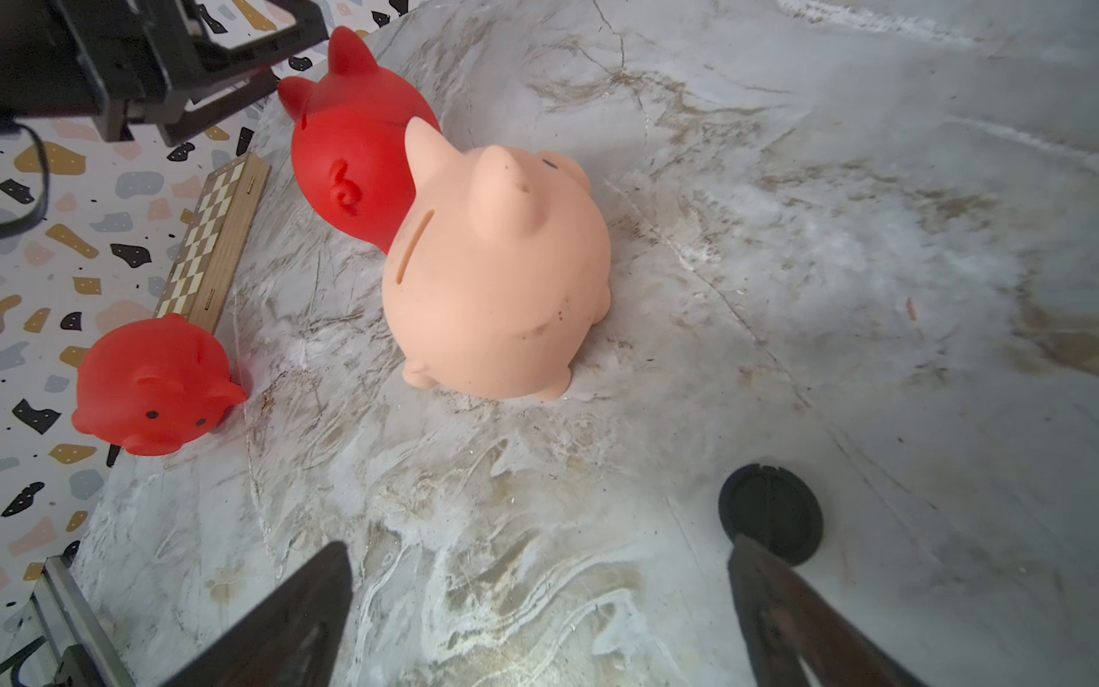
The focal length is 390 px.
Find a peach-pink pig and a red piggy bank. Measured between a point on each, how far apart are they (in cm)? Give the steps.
Peach-pink pig: pixel (498, 263), depth ≈ 14.7 cm
Red piggy bank: pixel (352, 110), depth ≈ 24.1 cm
Offset across the image ≈ 14.7 cm
Depth offset = 24.1 - 14.7 = 9.4 cm
Distance = sqrt(offset across the image^2 + depth offset^2) = sqrt(14.7^2 + 9.4^2) = 17.4 cm
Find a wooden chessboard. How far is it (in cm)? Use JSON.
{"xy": [200, 277], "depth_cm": 47.0}
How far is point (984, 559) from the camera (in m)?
0.126
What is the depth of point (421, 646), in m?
0.215
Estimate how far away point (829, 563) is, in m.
0.144
